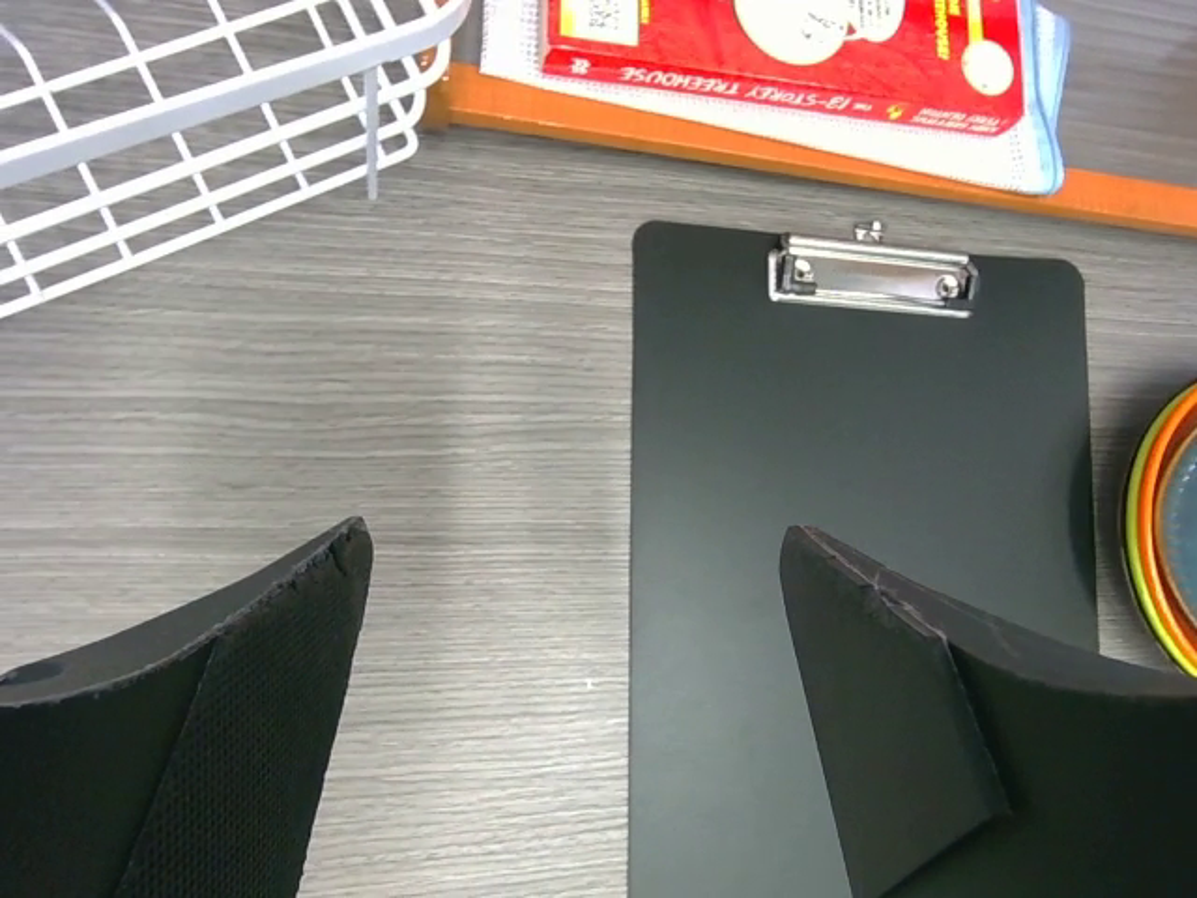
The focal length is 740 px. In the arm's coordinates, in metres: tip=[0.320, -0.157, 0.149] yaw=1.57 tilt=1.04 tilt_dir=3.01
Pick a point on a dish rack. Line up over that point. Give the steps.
Dish rack: at (159, 130)
Spot straight below the gripper: (514, 552)
Error right in the image ≈ -0.091 m
Error up in the image ≈ 0.090 m
Image right, in the arm's axes = (cos(yaw), sin(yaw)) = (cos(1.57), sin(1.57)) = (0.001, 1.000)
Image up, in the arm's axes = (-sin(yaw), cos(yaw)) = (-1.000, 0.001)
Move = error right × image right + error up × image up = -0.091 × (0.001, 1.000) + 0.090 × (-1.000, 0.001) = (-0.090, -0.091) m
New position = tip + move = (0.320, -0.157) + (-0.090, -0.091) = (0.230, -0.248) m
Length of the move = √((-0.090)² + (-0.091)²) = 0.128 m
Lined up before the move (within 0.02 m)? 0.128 ≥ 0.02, so no
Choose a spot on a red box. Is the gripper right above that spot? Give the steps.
Red box: at (932, 64)
Spot straight below the gripper: (514, 552)
Error right in the image ≈ 0.158 m
Error up in the image ≈ 0.191 m
Image right, in the arm's axes = (cos(yaw), sin(yaw)) = (cos(1.57), sin(1.57)) = (0.001, 1.000)
Image up, in the arm's axes = (-sin(yaw), cos(yaw)) = (-1.000, 0.001)
Move = error right × image right + error up × image up = 0.158 × (0.001, 1.000) + 0.191 × (-1.000, 0.001) = (-0.191, 0.158) m
New position = tip + move = (0.320, -0.157) + (-0.191, 0.158) = (0.129, 0.001) m
Length of the move = √((-0.191)² + 0.158²) = 0.248 m
Lined up (within 0.02 m)? 0.248 ≥ 0.02, so no
